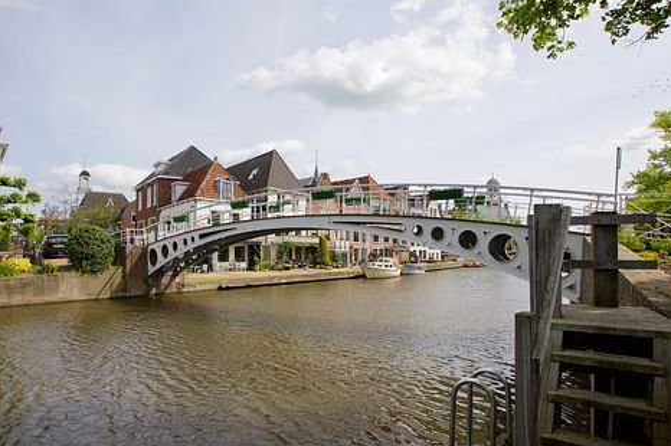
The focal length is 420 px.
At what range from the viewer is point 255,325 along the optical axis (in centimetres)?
1480

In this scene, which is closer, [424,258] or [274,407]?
[274,407]

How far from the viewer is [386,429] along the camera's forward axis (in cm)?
641

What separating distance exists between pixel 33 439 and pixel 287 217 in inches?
479

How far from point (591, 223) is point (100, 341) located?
12.9 meters

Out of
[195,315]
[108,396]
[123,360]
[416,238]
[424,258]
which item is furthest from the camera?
[424,258]

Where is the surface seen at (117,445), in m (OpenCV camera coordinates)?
(-3.17, 3.24, 6.03)

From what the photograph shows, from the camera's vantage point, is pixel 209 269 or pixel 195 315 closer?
pixel 195 315

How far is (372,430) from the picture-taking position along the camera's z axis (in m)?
6.36

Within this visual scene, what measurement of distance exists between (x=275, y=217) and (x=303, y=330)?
18.3ft

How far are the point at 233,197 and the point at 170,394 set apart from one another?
27075mm

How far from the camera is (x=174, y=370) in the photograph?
9494mm

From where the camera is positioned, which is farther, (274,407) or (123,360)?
(123,360)

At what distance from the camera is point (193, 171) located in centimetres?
3588

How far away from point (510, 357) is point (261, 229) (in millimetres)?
12240

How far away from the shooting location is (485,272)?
45331 mm

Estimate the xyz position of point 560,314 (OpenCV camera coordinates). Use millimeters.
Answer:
(2228, 908, 4087)

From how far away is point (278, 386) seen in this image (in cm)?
843

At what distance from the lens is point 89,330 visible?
547 inches

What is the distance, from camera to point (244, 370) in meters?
9.51

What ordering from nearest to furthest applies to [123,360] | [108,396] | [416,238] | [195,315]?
[108,396] < [123,360] < [416,238] < [195,315]

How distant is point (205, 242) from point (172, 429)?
49.9 feet

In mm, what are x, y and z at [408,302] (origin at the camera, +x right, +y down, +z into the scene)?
(3635, 4015, 20723)
